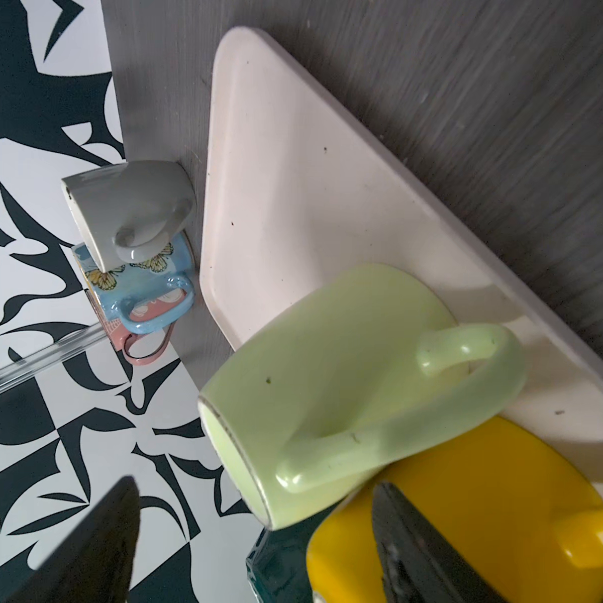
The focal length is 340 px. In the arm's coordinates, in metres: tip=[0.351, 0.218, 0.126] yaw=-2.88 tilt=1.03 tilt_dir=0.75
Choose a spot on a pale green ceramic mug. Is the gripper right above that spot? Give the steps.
Pale green ceramic mug: pixel (347, 388)
Spot straight below the gripper: (333, 438)
Offset right in the picture ≈ -0.011 m (measured parallel to the ground, though from here the point appears right of the landing spot)
Offset up in the picture ≈ -0.007 m (measured parallel to the ground, though from here the point appears above the landing spot)
Picture right, in the arm's axes = (cos(yaw), sin(yaw)) = (cos(-2.88), sin(-2.88)) = (-0.966, -0.259)
Picture up, in the arm's axes = (-sin(yaw), cos(yaw)) = (0.259, -0.966)
Move = offset right × picture right + offset up × picture up = -0.011 × (-0.966, -0.259) + (-0.007) × (0.259, -0.966) = (0.009, 0.010) m
Goal = tip + move = (0.351, 0.218) + (0.009, 0.010) = (0.360, 0.228) m
Length of the move = √(0.009² + 0.010²) = 0.013 m
Lined up (within 0.02 m)? 0.013 < 0.02, so yes
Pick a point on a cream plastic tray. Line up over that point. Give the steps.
Cream plastic tray: pixel (317, 206)
Spot straight below the gripper: (333, 438)
Offset right in the picture ≈ -0.096 m
Offset up in the picture ≈ -0.006 m (measured parallel to the ground, though from here the point appears above the landing spot)
Picture right, in the arm's axes = (cos(yaw), sin(yaw)) = (cos(-2.88), sin(-2.88)) = (-0.966, -0.259)
Picture up, in the arm's axes = (-sin(yaw), cos(yaw)) = (0.259, -0.966)
Move = offset right × picture right + offset up × picture up = -0.096 × (-0.966, -0.259) + (-0.006) × (0.259, -0.966) = (0.091, 0.031) m
Goal = tip + move = (0.351, 0.218) + (0.091, 0.031) = (0.442, 0.249) m
Length of the move = √(0.091² + 0.031²) = 0.096 m
Lined up to begin with (within 0.02 m)? 0.096 ≥ 0.02, so no
